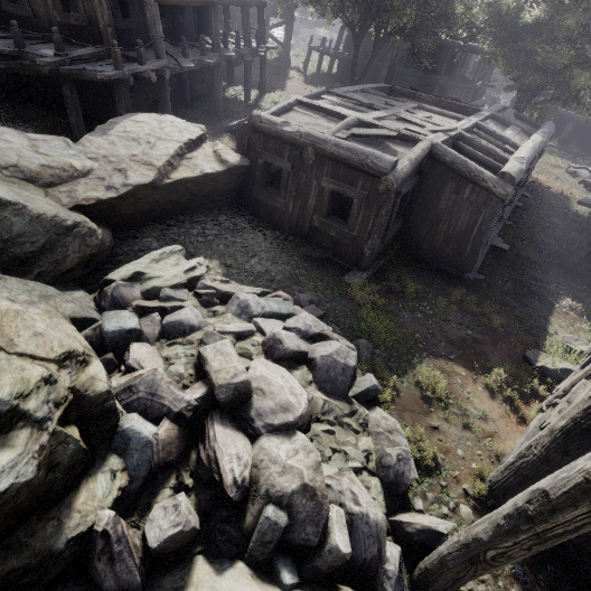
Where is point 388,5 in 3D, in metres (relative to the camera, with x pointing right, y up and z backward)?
(5.37, 16.79, -20.08)

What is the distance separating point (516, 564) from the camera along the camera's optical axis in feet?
17.5

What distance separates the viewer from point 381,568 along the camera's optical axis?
4.44m

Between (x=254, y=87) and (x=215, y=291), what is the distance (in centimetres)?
2120

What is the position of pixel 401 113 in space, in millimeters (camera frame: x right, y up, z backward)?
(3507, 6074, -11730)

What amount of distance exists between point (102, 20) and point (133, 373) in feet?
44.9

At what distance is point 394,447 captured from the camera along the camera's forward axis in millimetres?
5745

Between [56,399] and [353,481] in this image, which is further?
[353,481]

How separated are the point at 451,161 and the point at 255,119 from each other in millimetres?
5480

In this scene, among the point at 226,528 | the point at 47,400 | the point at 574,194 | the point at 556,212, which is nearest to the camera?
the point at 47,400

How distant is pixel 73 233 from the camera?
688 centimetres

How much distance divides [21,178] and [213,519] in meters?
7.29

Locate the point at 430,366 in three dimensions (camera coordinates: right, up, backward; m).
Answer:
(2.97, -1.55, -8.02)

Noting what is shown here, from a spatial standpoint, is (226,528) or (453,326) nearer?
(226,528)

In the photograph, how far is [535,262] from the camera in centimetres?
1262

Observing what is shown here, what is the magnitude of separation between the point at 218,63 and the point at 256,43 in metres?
5.59

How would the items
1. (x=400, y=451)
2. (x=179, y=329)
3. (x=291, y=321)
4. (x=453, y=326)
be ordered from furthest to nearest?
(x=453, y=326), (x=291, y=321), (x=179, y=329), (x=400, y=451)

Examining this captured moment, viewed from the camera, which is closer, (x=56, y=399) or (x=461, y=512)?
(x=56, y=399)

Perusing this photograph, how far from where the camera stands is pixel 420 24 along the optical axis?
21427 mm

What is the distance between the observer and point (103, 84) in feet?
44.7

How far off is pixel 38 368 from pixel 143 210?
673 cm

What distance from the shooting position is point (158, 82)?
12953 millimetres

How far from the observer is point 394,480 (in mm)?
5326
